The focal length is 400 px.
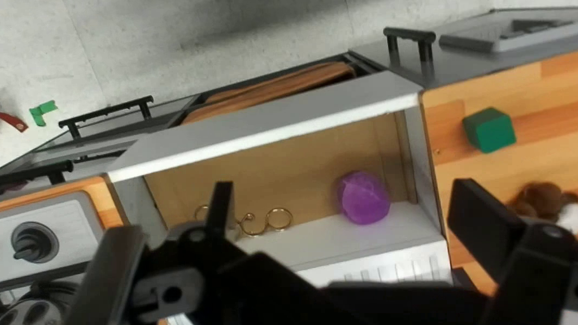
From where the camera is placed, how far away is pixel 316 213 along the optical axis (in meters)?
0.532

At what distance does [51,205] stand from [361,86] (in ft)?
1.182

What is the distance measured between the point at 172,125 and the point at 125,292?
0.626 metres

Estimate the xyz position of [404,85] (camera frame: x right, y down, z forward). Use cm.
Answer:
(12.0, -8.1, 42.0)

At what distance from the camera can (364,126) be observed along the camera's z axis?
0.487m

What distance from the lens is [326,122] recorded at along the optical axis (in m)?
0.393

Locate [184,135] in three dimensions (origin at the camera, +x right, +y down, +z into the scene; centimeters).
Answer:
(-13.2, -3.5, 49.6)

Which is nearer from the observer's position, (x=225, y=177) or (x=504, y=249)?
(x=504, y=249)

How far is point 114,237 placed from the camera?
111 mm

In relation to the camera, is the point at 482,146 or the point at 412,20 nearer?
the point at 482,146

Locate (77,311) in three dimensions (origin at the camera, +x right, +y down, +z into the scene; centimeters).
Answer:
(-4.6, 3.2, 8.5)

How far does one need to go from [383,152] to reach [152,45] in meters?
0.683

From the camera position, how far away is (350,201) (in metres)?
0.478

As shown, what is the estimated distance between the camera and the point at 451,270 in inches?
17.26

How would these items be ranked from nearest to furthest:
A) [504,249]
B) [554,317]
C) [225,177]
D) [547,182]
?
[554,317] → [504,249] → [547,182] → [225,177]

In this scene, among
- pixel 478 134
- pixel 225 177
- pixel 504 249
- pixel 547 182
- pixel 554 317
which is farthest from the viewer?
pixel 225 177

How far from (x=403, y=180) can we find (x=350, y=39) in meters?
0.541

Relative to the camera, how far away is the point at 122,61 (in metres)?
0.954

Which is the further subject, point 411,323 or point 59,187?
point 59,187

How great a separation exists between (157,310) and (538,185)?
1.313 feet

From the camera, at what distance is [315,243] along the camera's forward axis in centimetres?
48.9

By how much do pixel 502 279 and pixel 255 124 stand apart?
1.203ft

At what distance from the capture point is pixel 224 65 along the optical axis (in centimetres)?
96.0
